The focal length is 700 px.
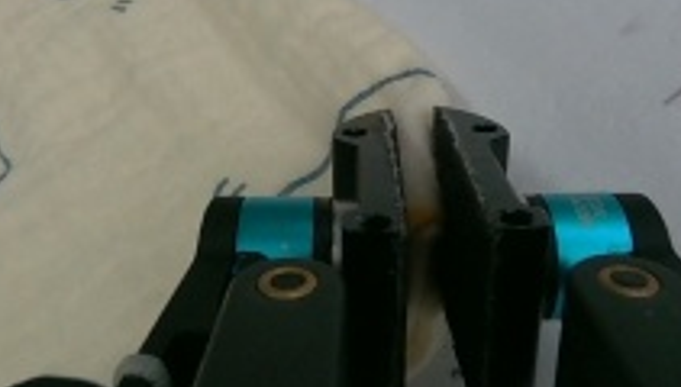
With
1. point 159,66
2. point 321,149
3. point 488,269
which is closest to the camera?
point 488,269

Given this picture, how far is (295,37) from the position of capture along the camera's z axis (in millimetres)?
114

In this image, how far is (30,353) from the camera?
104 millimetres

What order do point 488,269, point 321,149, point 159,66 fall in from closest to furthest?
1. point 488,269
2. point 321,149
3. point 159,66

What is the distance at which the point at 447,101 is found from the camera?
105 mm

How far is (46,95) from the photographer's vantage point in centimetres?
13.2

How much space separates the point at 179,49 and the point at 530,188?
0.066 metres

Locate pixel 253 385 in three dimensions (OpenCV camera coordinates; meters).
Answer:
(-0.007, 0.015, 0.056)

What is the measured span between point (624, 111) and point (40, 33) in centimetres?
11.3

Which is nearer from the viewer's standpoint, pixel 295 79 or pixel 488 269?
pixel 488 269

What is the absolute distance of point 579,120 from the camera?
11.2 centimetres

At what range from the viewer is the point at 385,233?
73 millimetres

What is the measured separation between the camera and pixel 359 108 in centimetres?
10.2

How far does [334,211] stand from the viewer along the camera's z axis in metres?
0.081

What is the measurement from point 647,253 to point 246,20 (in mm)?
76

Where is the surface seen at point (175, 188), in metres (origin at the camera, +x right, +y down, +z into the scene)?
(-0.025, -0.001, 0.109)

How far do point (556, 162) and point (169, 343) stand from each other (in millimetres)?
68

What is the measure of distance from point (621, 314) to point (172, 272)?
0.063 m

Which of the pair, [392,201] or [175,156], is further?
[175,156]

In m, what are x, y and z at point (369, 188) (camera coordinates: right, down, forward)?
(0.003, -0.001, 0.080)

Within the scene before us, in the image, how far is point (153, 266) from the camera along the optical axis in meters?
0.104

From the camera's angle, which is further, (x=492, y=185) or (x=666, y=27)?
(x=666, y=27)
